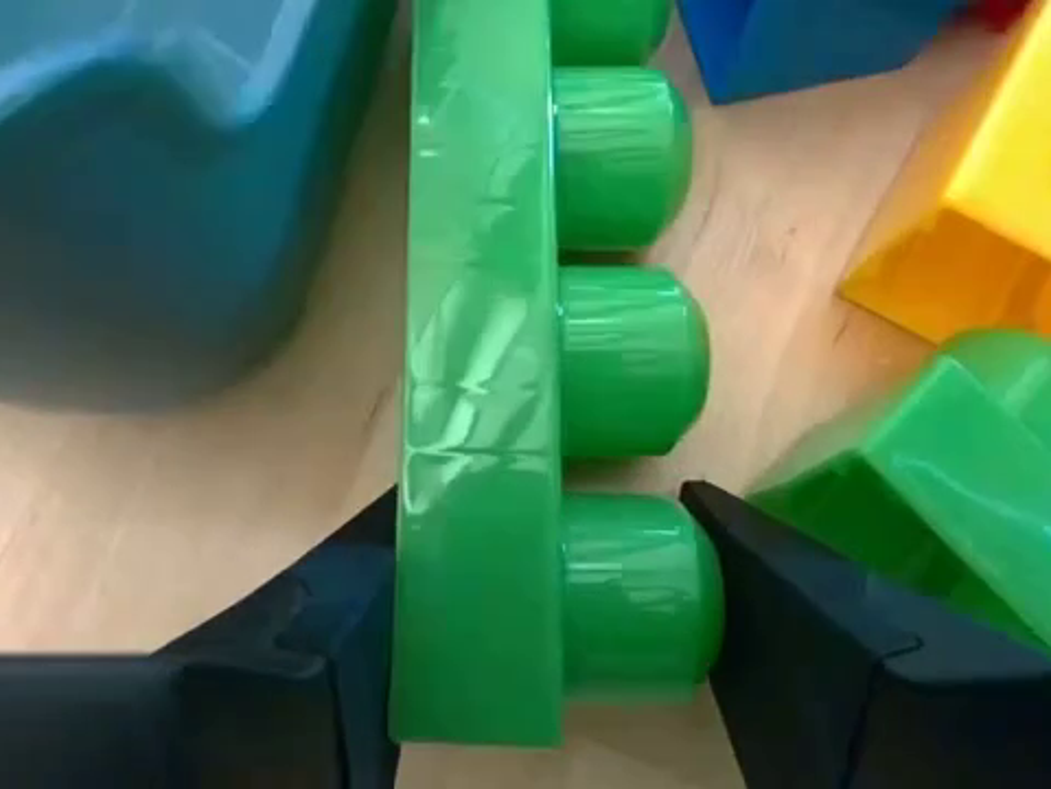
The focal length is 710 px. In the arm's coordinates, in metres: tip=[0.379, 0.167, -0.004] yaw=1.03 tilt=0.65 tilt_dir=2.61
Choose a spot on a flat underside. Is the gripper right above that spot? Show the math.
Flat underside: at (417, 625)
Going straight down, the gripper lands at: (553, 525)
Error right in the image ≈ -0.018 m
Error up in the image ≈ -0.014 m
Image right, in the arm's axes = (cos(yaw), sin(yaw)) = (cos(1.03), sin(1.03)) = (0.515, 0.857)
Image up, in the arm's axes = (-sin(yaw), cos(yaw)) = (-0.857, 0.515)
Move = error right × image right + error up × image up = -0.018 × (0.515, 0.857) + (-0.014) × (-0.857, 0.515) = (0.003, -0.023) m
New position = tip + move = (0.379, 0.167) + (0.003, -0.023) = (0.382, 0.144) m
Length of the move = √(0.003² + (-0.023)²) = 0.023 m
Lined up (within 0.02 m)? 0.023 ≥ 0.02, so no
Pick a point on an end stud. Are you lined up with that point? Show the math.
End stud: at (660, 581)
Going straight down, the gripper lands at: (553, 525)
Error right in the image ≈ 0.009 m
Error up in the image ≈ -0.010 m
Image right, in the arm's axes = (cos(yaw), sin(yaw)) = (cos(1.03), sin(1.03)) = (0.515, 0.857)
Image up, in the arm's axes = (-sin(yaw), cos(yaw)) = (-0.857, 0.515)
Move = error right × image right + error up × image up = 0.009 × (0.515, 0.857) + (-0.010) × (-0.857, 0.515) = (0.013, 0.003) m
New position = tip + move = (0.379, 0.167) + (0.013, 0.003) = (0.392, 0.170) m
Length of the move = √(0.013² + 0.003²) = 0.013 m
Lined up (within 0.02 m)? 0.013 < 0.02, so yes
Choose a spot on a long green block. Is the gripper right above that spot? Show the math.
Long green block: at (482, 375)
Going straight down, the gripper lands at: (553, 525)
Error right in the image ≈ -0.010 m
Error up in the image ≈ 0.013 m
Image right, in the arm's axes = (cos(yaw), sin(yaw)) = (cos(1.03), sin(1.03)) = (0.515, 0.857)
Image up, in the arm's axes = (-sin(yaw), cos(yaw)) = (-0.857, 0.515)
Move = error right × image right + error up × image up = -0.010 × (0.515, 0.857) + 0.013 × (-0.857, 0.515) = (-0.016, -0.002) m
New position = tip + move = (0.379, 0.167) + (-0.016, -0.002) = (0.363, 0.165) m
Length of the move = √((-0.016)² + (-0.002)²) = 0.016 m
Lined up (within 0.02 m)? 0.016 < 0.02, so yes
